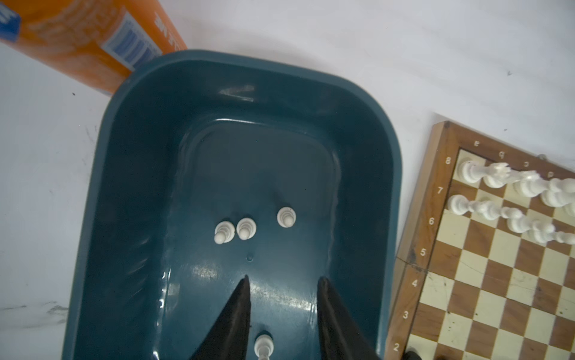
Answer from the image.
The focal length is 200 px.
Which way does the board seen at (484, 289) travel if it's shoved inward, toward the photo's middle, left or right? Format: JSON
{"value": "left"}
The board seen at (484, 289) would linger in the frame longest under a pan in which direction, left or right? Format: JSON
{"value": "right"}
